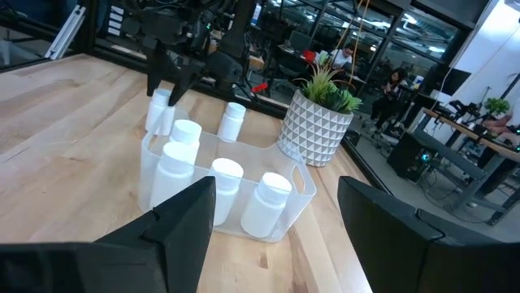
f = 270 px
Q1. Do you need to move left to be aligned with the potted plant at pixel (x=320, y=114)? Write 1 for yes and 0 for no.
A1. 0

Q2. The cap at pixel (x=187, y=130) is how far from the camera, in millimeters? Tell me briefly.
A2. It's 288 mm away.

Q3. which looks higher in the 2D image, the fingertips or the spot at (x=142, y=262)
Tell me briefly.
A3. The fingertips are higher in the 2D image.

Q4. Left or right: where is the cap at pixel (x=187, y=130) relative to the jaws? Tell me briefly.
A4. Easy: left.

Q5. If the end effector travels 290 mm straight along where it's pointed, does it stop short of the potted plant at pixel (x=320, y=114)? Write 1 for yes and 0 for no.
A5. 1

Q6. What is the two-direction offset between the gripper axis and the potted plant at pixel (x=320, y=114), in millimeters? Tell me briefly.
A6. It's 109 mm right and 66 mm down.

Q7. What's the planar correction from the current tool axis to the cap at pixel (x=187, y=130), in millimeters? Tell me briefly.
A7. Go 87 mm left and 30 mm down.

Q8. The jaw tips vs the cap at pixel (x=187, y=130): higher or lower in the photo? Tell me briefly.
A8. The jaw tips are lower in the photo.

